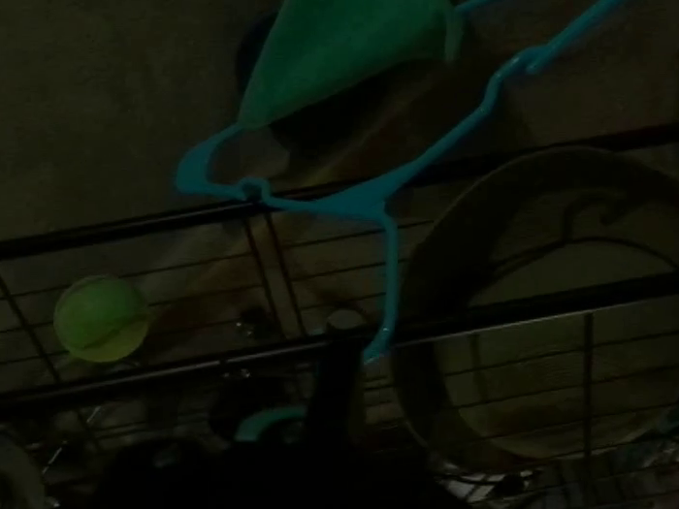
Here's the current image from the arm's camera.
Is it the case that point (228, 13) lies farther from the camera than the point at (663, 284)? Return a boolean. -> true
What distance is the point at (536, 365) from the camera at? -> 49.2 cm
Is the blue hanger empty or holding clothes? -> No clothes hanging on it
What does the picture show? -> A dark view of a wire rack with a blue hanger, a yellow-green ball, a green item at the top and a large round object on the right.
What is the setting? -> It is a dimly lit space with a dark wire rack in front of a plain surface.
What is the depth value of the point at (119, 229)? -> 53.3 cm
